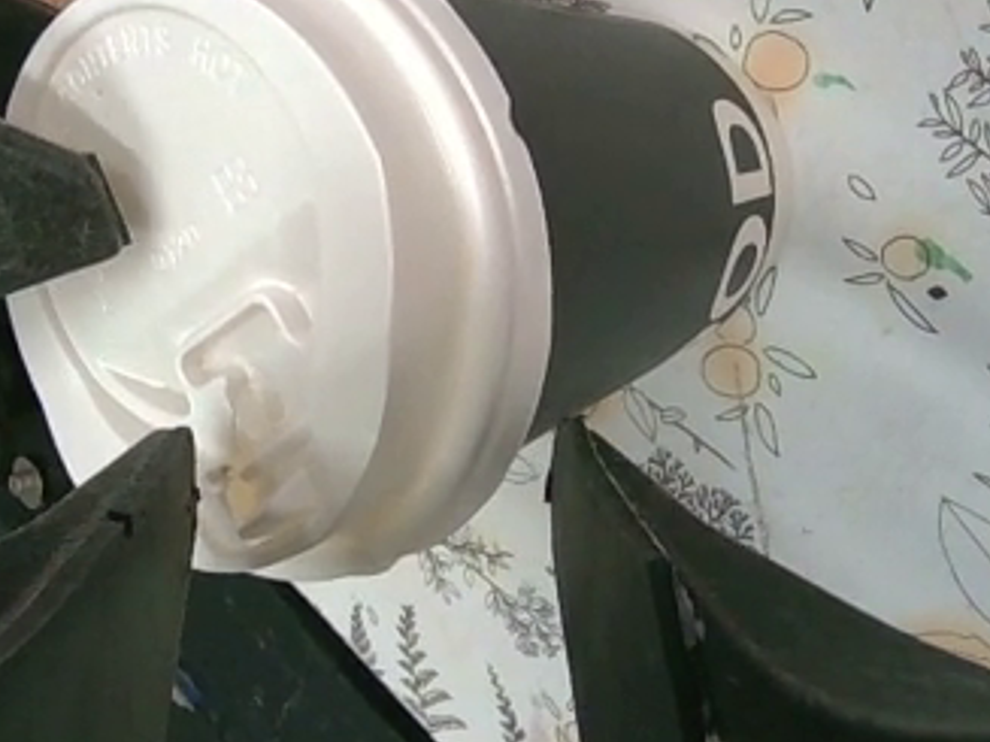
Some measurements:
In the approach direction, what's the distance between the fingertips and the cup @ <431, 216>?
0.014 m
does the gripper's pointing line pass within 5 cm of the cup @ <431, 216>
yes
